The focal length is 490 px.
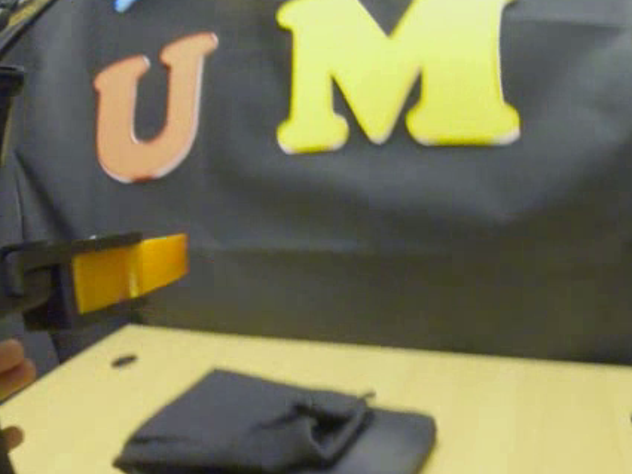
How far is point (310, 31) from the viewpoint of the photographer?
0.512 m

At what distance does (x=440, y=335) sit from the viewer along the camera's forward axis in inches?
22.58

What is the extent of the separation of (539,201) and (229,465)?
42.1cm

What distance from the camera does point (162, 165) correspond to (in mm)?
643

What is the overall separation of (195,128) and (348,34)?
0.754ft

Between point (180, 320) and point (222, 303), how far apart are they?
98mm

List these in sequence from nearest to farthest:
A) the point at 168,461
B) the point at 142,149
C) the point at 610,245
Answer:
1. the point at 168,461
2. the point at 610,245
3. the point at 142,149

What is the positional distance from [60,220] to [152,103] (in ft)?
0.929

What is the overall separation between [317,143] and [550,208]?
0.905ft

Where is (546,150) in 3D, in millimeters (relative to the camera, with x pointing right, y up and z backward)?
(229, 113, -454)

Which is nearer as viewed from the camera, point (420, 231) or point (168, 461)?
point (168, 461)

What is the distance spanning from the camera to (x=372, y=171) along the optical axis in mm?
544

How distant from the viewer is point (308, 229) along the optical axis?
601mm

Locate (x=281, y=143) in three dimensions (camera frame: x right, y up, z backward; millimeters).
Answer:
(-46, 129, -573)

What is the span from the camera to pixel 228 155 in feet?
1.967

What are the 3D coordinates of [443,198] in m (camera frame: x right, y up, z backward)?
(0.139, 0.051, -0.521)

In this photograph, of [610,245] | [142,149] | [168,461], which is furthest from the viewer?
[142,149]

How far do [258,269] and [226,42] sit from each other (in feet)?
1.124

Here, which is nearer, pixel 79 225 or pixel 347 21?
pixel 347 21

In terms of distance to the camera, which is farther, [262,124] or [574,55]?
[262,124]

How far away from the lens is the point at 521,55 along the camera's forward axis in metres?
0.437

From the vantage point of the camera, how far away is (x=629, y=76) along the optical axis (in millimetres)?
386

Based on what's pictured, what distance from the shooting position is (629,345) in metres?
0.475
